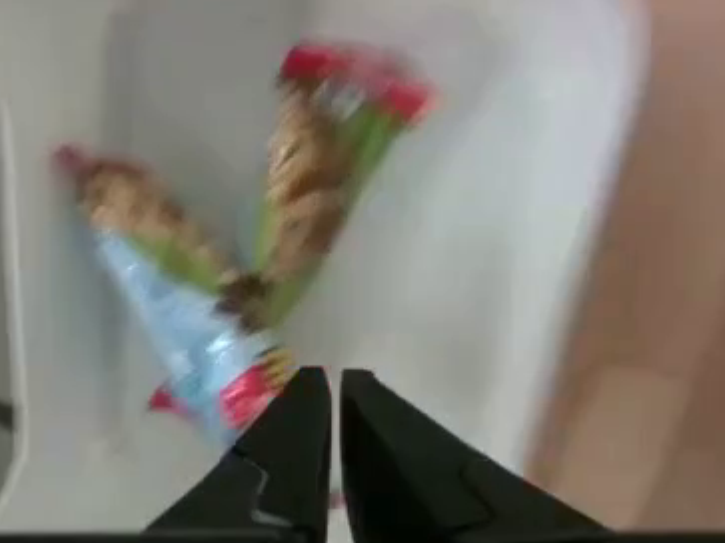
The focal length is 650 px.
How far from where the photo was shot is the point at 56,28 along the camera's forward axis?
0.482ft

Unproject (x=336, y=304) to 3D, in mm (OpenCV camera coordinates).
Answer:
(-9, 10, 199)

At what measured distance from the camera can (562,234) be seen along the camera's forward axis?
191 mm

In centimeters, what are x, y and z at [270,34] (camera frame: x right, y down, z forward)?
(-2.6, -6.7, 18.3)

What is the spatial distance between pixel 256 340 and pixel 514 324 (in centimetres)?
7.9

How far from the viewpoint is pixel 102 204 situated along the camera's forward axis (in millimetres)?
175

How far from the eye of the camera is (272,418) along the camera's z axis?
8.4cm

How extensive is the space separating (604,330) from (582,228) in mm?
31

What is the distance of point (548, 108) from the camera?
0.590 ft

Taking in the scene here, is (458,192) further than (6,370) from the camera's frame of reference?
No

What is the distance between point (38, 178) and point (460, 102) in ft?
0.384

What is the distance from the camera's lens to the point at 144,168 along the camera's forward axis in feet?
0.596

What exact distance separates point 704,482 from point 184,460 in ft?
0.524

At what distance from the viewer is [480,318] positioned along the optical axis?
201 mm

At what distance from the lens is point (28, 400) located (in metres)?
0.186

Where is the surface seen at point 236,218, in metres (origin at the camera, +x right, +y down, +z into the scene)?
(-0.037, -0.015, 0.185)

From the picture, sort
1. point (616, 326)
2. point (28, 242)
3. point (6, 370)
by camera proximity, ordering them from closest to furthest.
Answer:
point (28, 242) → point (616, 326) → point (6, 370)

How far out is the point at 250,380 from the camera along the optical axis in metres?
0.168

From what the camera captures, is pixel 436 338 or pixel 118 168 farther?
pixel 436 338

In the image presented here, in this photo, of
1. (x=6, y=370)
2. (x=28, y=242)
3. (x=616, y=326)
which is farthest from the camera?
(x=6, y=370)

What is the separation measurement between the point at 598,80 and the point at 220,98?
3.98 inches

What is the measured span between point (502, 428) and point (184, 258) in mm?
114

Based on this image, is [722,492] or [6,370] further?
[6,370]
